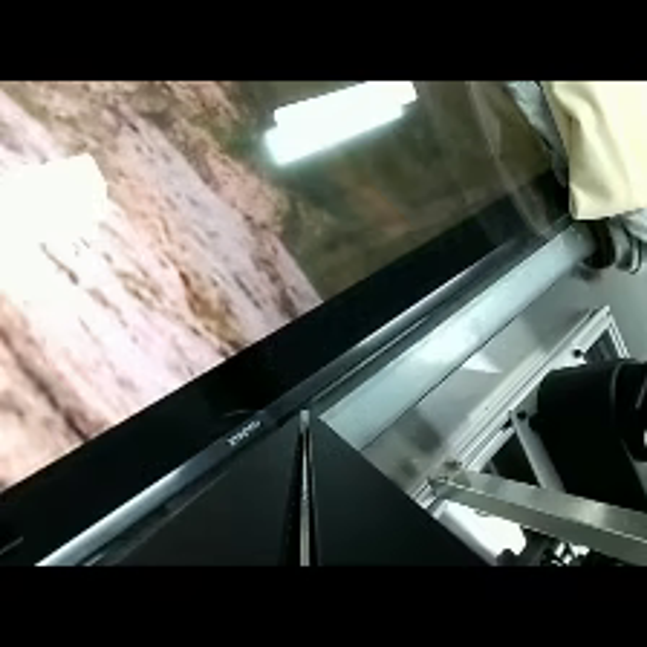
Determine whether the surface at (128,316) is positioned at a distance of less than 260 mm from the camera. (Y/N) N
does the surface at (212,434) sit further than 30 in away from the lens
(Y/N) N
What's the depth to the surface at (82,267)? Around 40 cm.
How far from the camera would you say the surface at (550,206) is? Looks like 75 cm.
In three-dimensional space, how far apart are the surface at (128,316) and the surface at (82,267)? Around 4 cm, point to point.
